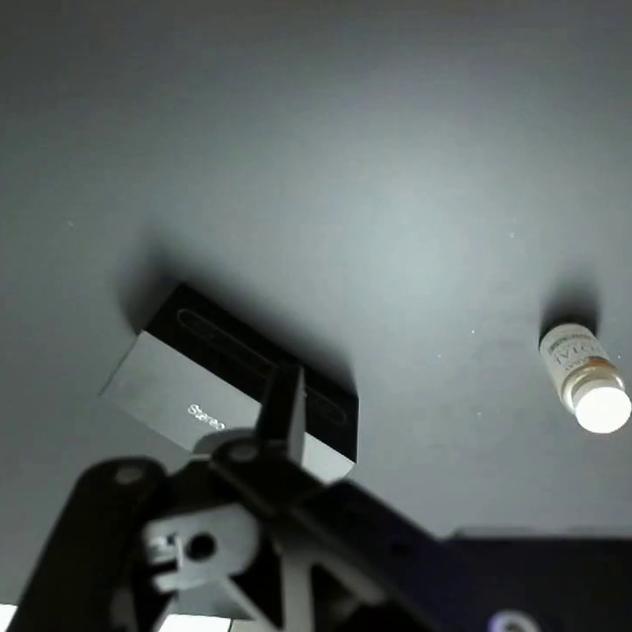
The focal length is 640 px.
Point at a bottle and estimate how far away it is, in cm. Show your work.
Position in the image: (588, 383)
Edge pixels: (558, 392), (613, 364)
Size in the image = sqrt((613 - 558)^2 + (392 - 364)^2) = 62 px
Actual size ≈ 4.7 cm
Depth = focal length * actual size / size in the image = 640 * 4.7 / 62 = 48.5 cm
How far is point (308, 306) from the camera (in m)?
0.579
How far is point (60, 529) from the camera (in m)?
0.092
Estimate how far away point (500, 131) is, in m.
0.510
